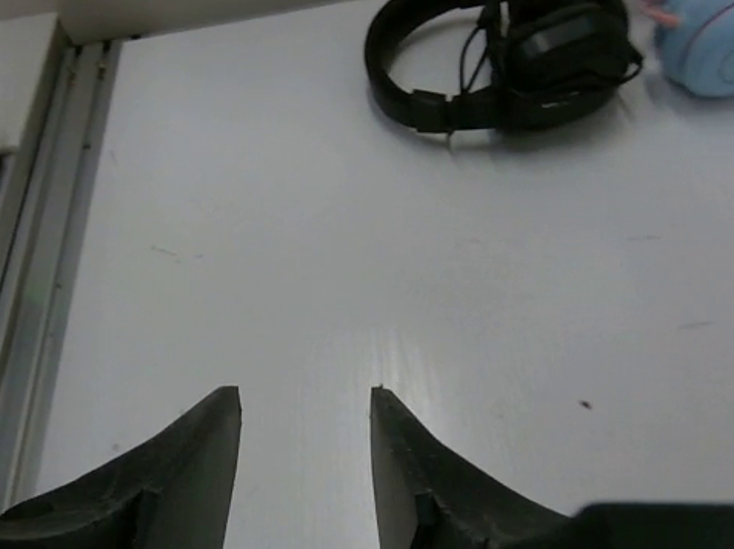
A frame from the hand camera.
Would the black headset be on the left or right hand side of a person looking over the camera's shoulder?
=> right
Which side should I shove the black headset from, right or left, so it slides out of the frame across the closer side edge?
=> left
